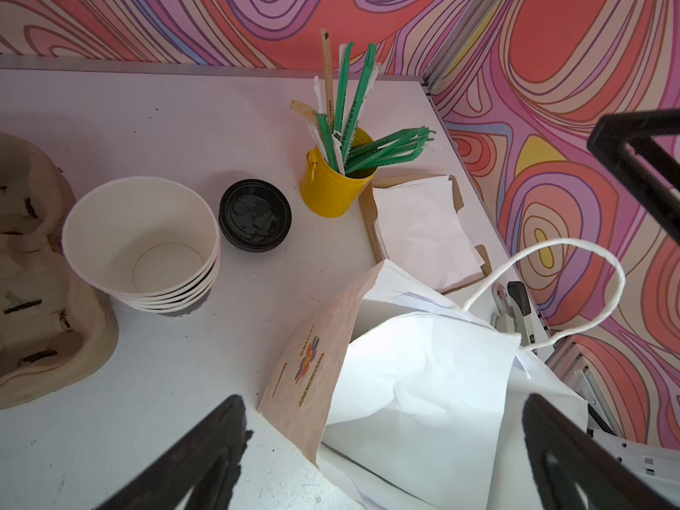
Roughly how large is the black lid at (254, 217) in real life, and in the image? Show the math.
Physical span ≈ 9.5 cm
Edges: (249, 251), (260, 180)
Apparent span = √((260 - 249)² + (251 - 180)²) = 72 px
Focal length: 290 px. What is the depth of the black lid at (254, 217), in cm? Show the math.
Depth = focal length × physical span / apparent span = 290 × 9.5 / 72 = 38.3 cm
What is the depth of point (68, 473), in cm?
26.7
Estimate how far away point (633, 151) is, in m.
0.14
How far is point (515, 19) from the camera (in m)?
0.61
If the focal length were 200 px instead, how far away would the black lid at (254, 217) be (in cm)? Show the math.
Depth = focal length × physical span / apparent span = 200 × 9.5 / 72 = 26.4 cm
